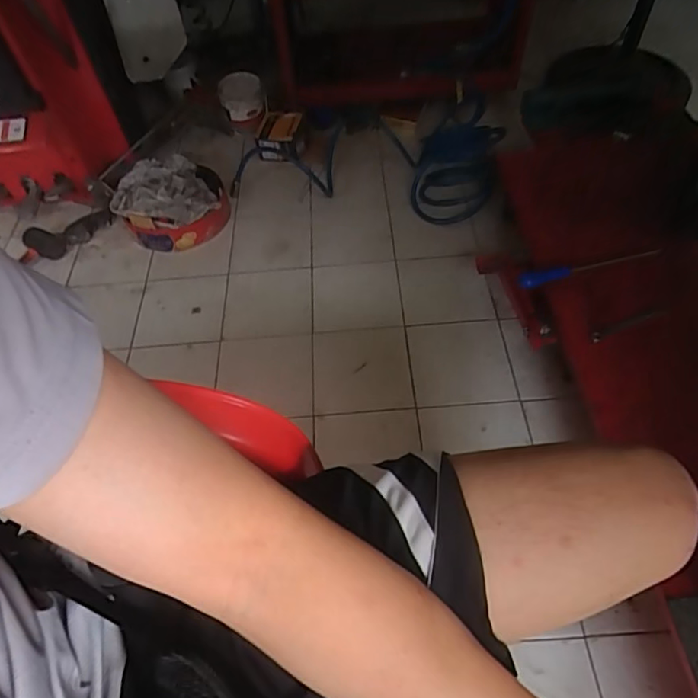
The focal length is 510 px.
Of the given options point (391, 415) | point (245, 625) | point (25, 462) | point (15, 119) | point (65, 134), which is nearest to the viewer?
point (25, 462)

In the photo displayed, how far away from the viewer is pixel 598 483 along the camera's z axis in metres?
0.341

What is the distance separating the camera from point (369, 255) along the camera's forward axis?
1.151 meters

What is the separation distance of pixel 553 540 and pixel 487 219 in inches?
36.54

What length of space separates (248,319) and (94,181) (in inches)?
20.72

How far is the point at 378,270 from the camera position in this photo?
1139 millimetres

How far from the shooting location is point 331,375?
1.021m

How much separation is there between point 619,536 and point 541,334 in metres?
0.562

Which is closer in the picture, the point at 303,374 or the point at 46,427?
the point at 46,427

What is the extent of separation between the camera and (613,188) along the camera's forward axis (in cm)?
100.6

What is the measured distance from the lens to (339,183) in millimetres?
1237

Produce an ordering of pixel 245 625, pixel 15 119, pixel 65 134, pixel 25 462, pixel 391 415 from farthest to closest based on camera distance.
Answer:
pixel 65 134 → pixel 15 119 → pixel 391 415 → pixel 245 625 → pixel 25 462

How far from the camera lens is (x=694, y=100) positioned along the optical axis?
1.374 meters

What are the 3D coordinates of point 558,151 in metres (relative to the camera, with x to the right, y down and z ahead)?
(0.435, -0.410, 1.061)

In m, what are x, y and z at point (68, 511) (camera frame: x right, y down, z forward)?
(-0.115, 0.066, 0.209)

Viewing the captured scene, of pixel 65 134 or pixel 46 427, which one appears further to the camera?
pixel 65 134

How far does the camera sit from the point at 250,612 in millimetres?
269

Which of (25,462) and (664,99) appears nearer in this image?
(25,462)

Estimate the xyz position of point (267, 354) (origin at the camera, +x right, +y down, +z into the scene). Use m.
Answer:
(-0.169, 0.012, 1.067)

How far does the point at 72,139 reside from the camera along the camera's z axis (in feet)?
3.925

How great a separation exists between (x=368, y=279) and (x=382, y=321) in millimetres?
118

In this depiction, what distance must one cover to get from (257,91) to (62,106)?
0.460 m

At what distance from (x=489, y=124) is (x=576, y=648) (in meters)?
1.035
